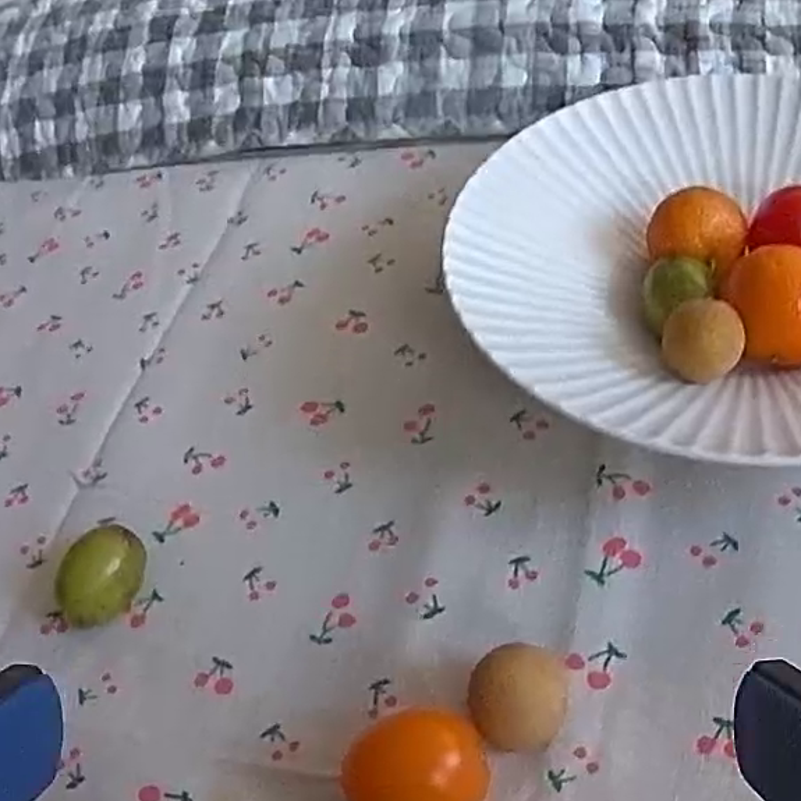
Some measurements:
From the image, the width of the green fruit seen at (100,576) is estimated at 0.029 m.
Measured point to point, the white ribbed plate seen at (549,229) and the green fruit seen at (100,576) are 0.204 m apart.
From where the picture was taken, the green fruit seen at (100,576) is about 0.330 m away.
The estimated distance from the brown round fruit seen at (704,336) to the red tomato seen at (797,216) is 0.070 m.
